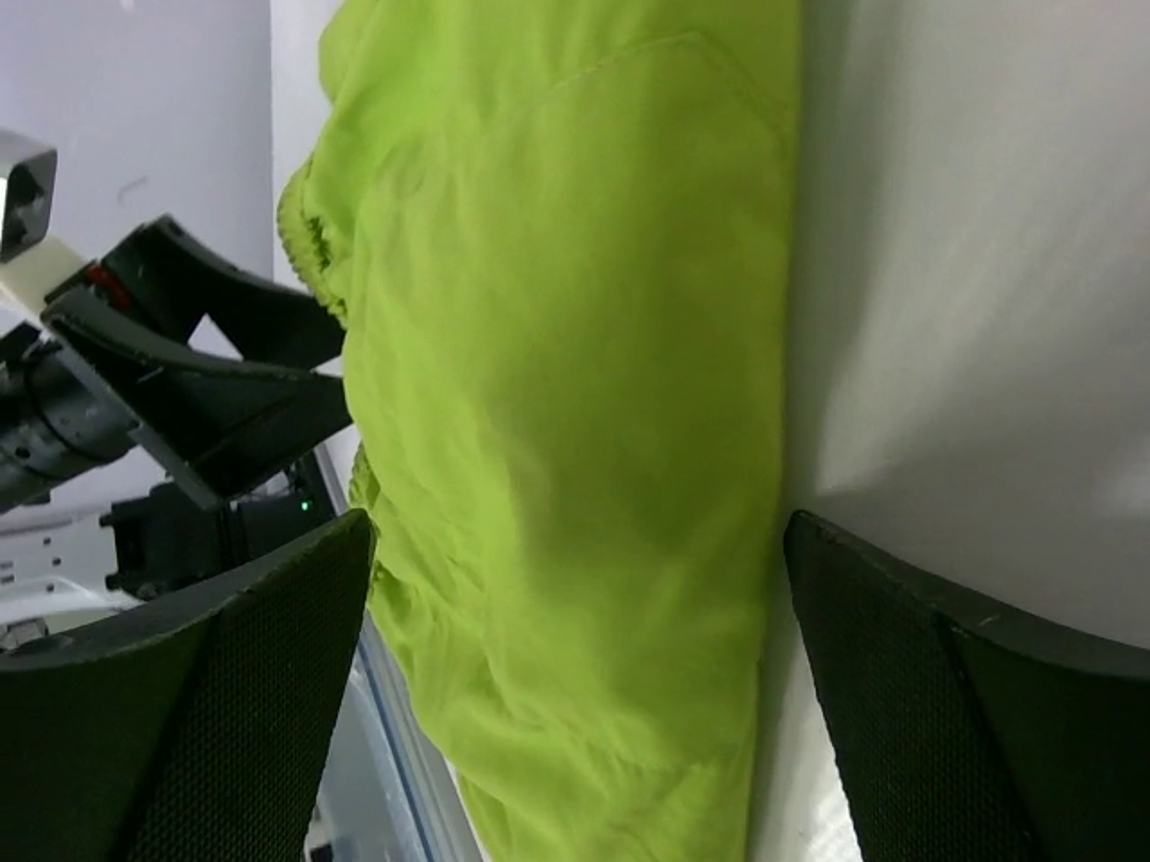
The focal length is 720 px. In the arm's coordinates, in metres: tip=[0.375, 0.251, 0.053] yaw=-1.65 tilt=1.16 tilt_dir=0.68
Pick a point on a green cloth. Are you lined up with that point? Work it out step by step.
Green cloth: at (575, 413)
Going straight down, the gripper lands at: (584, 515)
Error right in the picture ≈ 0.003 m
Error up in the picture ≈ 0.021 m
Picture right, in the arm's axes = (cos(yaw), sin(yaw)) = (cos(-1.65), sin(-1.65)) = (-0.079, -0.997)
Picture up, in the arm's axes = (-sin(yaw), cos(yaw)) = (0.997, -0.079)
Move = error right × picture right + error up × picture up = 0.003 × (-0.079, -0.997) + 0.021 × (0.997, -0.079) = (0.021, -0.005) m
Target = tip + move = (0.375, 0.251) + (0.021, -0.005) = (0.396, 0.246) m
Length of the move = √(0.021² + (-0.005)²) = 0.022 m
Lined up (within 0.02 m)? 0.022 ≥ 0.02, so no
